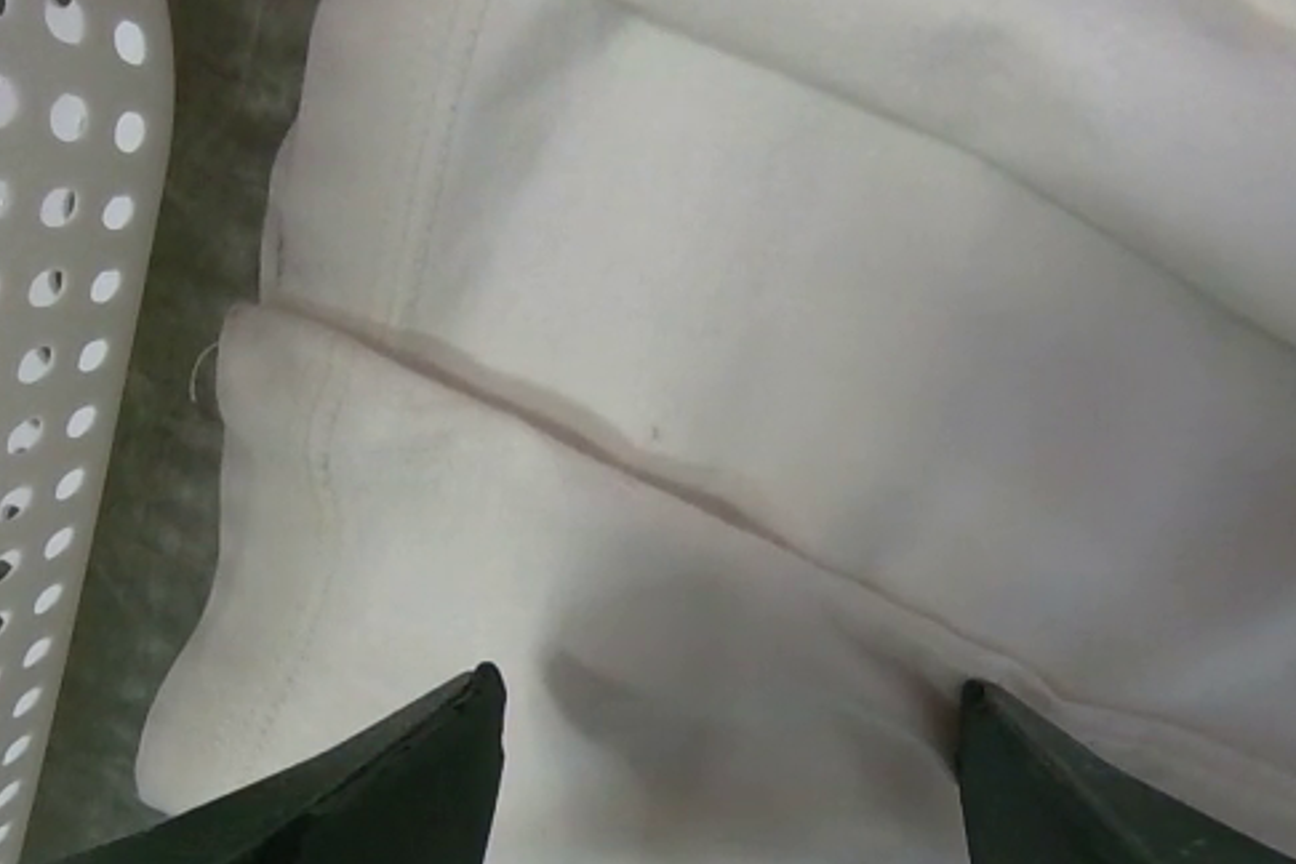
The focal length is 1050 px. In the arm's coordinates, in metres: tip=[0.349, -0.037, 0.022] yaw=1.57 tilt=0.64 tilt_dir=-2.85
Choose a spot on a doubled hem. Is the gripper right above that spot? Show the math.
Doubled hem: pixel (721, 505)
Where the gripper would land: (744, 677)
Offset right in the image ≈ -0.004 m
Offset up in the image ≈ 0.026 m
Image right, in the arm's axes = (cos(yaw), sin(yaw)) = (cos(1.57), sin(1.57)) = (0.001, 1.000)
Image up, in the arm's axes = (-sin(yaw), cos(yaw)) = (-1.000, 0.001)
Move = offset right · image right + offset up · image up = -0.004 · (0.001, 1.000) + 0.026 · (-1.000, 0.001) = (-0.026, -0.004) m
New position = tip + move = (0.349, -0.037) + (-0.026, -0.004) = (0.323, -0.041) m
Length of the move = √((-0.026)² + (-0.004)²) = 0.026 m
Lined up (within 0.02 m)? 0.026 ≥ 0.02, so no
